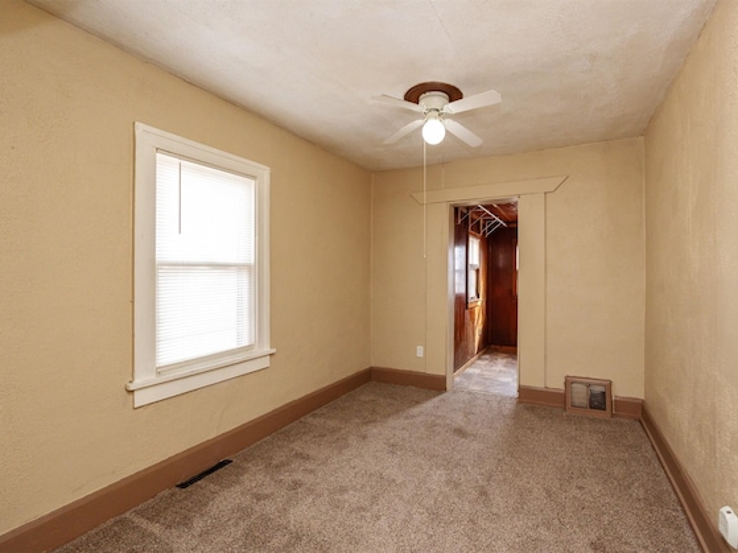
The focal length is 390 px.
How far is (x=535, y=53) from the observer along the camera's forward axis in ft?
7.01

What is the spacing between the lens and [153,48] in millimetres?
2107

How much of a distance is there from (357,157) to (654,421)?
11.4ft

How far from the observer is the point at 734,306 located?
1.52m

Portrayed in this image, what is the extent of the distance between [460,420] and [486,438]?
409 millimetres

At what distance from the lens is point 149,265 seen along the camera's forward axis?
88.5 inches

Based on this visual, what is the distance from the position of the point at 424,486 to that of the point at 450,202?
2893 millimetres

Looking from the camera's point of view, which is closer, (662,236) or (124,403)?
(124,403)

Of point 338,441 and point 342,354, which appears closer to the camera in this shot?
point 338,441

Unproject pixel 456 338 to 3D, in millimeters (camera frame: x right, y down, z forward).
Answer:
(1090, 775, 4827)

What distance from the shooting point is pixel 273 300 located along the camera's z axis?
3192 millimetres

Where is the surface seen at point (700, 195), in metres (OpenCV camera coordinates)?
(1.65, -0.40, 1.91)

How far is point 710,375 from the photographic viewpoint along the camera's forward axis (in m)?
1.76

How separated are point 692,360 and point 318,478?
7.29ft

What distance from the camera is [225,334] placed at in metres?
2.80

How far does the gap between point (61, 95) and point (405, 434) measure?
3.04m

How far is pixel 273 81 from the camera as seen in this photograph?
97.6 inches

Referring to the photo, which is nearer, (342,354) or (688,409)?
(688,409)

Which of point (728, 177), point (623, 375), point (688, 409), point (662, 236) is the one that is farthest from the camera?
point (623, 375)

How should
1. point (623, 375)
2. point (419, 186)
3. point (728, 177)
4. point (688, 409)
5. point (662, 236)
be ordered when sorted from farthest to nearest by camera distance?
1. point (419, 186)
2. point (623, 375)
3. point (662, 236)
4. point (688, 409)
5. point (728, 177)

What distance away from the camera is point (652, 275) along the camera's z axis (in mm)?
3082

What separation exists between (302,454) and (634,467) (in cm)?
222

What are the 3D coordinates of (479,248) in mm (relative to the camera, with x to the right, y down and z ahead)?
(1794, -450, 6237)
